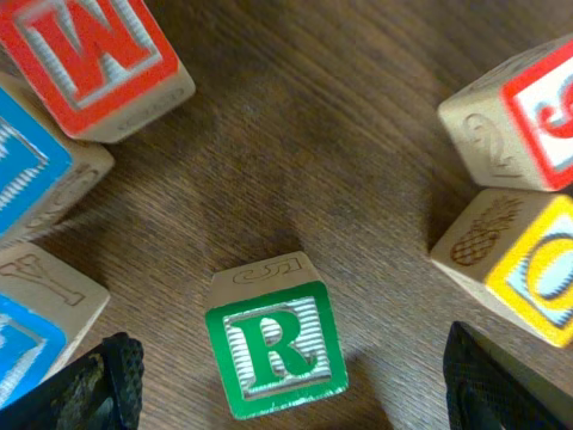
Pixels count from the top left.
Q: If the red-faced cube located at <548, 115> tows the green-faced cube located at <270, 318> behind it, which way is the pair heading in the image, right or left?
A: right
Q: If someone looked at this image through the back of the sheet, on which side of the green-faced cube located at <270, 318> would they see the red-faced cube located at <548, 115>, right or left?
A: left
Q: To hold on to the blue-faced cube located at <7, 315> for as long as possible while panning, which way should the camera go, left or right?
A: left
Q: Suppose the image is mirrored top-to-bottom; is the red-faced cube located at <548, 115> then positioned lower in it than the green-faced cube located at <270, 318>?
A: yes
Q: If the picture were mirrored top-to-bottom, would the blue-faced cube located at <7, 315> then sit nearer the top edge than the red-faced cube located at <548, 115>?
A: yes
